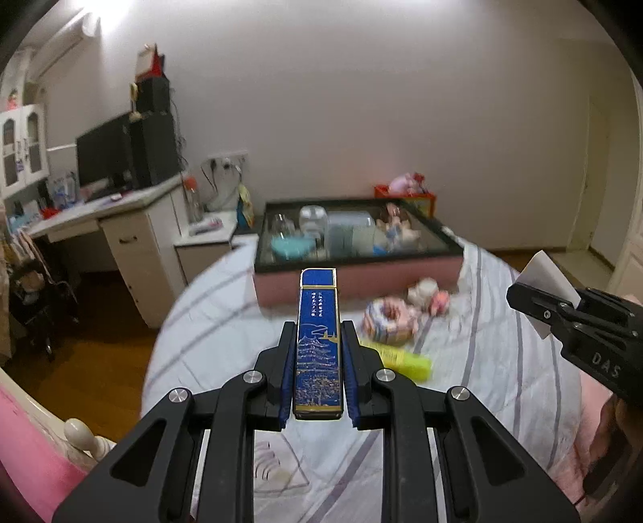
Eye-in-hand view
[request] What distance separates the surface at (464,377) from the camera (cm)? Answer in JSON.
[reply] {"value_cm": 19.1}
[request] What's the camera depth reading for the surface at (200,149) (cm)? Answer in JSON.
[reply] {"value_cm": 120.5}
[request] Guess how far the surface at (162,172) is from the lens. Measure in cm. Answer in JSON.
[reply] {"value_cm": 100.9}
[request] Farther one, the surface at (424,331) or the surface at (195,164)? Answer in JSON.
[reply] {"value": "surface at (195,164)"}
